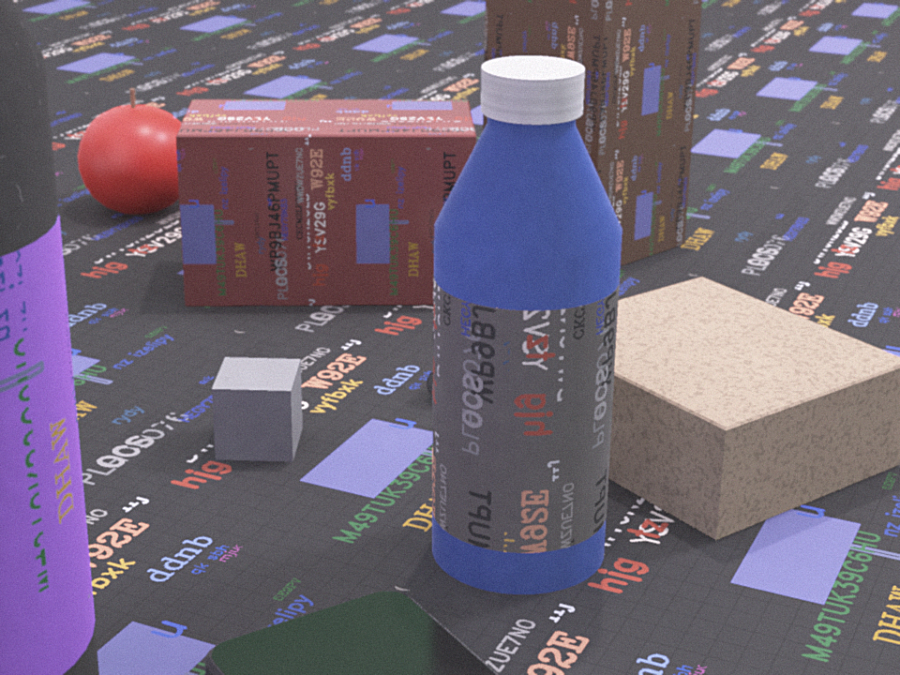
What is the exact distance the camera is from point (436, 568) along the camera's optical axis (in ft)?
1.681

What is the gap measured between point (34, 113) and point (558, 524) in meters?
0.220

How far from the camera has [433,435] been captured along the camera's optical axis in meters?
0.503

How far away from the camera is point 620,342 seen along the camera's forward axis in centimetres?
57.9

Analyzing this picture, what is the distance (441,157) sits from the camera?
2.288 feet

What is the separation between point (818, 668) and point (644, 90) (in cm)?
35.6

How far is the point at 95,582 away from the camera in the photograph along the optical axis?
502 millimetres

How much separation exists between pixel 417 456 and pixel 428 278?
15.1 cm

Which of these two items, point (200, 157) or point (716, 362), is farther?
point (200, 157)

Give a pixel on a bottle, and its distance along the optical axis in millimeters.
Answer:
(524,341), 465 millimeters

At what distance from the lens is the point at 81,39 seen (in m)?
1.235

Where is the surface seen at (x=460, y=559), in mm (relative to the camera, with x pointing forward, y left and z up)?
(502, -3, -70)

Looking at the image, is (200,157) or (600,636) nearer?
(600,636)

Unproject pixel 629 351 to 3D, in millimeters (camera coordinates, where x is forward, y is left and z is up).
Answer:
(571, -65, -5)

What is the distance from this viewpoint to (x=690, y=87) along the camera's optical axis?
0.771 meters

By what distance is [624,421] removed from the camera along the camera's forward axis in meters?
0.555

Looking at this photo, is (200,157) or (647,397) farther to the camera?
(200,157)

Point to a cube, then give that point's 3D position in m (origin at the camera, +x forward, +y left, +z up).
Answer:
[257, 409], at (0.573, 0.070, -0.026)

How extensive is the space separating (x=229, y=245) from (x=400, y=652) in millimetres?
299
